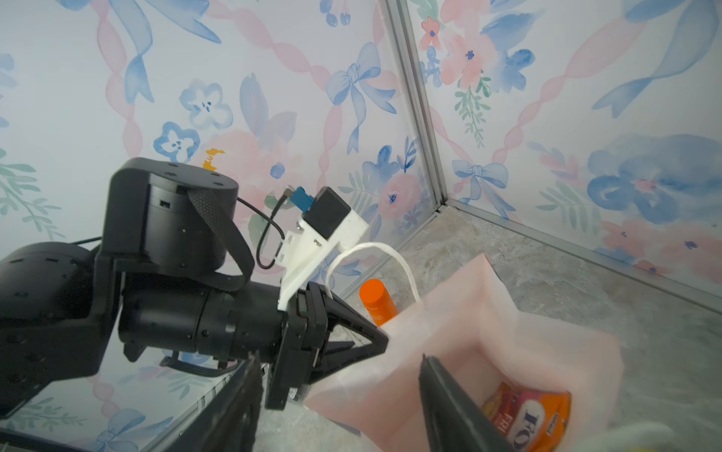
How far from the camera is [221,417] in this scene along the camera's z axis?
0.060 m

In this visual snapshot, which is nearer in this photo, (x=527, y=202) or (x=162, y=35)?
(x=162, y=35)

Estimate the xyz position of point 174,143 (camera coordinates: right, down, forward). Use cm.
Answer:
(-26.8, -12.4, 40.5)

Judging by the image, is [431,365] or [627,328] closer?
[431,365]

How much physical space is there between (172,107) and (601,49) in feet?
1.955

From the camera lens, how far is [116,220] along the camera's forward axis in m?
0.147

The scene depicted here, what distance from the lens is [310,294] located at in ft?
0.696

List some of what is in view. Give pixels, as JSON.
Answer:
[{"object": "white rope handle", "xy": [391, 253]}]

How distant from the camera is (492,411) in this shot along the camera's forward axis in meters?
0.322

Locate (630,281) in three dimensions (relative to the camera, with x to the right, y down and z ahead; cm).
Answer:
(46.5, 8.4, 40.7)

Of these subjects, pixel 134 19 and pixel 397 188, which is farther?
pixel 397 188

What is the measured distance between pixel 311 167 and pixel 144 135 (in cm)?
28.2

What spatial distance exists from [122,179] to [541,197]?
63.8cm

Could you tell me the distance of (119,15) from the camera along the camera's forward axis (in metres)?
0.329

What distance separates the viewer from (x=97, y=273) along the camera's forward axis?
148mm

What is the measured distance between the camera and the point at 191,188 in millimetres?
151

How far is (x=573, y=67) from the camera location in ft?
1.161

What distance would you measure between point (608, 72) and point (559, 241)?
29.3 cm
